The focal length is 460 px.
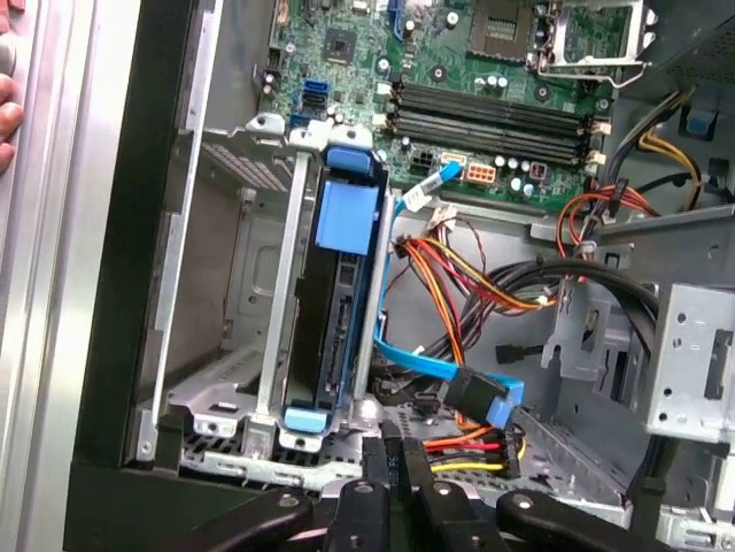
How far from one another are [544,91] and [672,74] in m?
0.078

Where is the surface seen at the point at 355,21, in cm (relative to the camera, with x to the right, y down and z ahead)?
(-0.9, -18.5, 32.1)

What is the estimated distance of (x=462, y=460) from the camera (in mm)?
166

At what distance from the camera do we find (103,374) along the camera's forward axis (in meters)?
0.167

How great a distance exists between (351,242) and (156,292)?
7.7 cm

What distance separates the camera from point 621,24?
32.1 centimetres

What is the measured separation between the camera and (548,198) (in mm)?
326

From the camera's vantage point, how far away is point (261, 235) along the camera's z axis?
1.113ft

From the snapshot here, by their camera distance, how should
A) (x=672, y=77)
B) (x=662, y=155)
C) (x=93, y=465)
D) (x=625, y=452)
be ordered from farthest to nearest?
(x=662, y=155) → (x=672, y=77) → (x=625, y=452) → (x=93, y=465)

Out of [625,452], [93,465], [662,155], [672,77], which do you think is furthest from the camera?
[662,155]

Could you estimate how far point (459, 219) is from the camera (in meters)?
0.334

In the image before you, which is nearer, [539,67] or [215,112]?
[215,112]

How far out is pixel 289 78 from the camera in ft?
1.052

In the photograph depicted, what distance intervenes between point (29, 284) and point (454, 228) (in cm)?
32.3

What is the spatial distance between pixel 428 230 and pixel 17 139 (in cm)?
31.5

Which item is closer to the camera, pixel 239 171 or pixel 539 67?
pixel 239 171

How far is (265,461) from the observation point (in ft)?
0.579

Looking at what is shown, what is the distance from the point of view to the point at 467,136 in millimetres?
319

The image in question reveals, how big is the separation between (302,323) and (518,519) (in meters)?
0.112

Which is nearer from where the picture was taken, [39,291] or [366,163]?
[366,163]

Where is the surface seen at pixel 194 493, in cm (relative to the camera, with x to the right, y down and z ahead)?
(-6.5, 8.0, 17.0)

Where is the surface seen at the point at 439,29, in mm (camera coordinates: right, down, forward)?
(51, -180, 322)

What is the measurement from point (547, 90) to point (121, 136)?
0.929ft
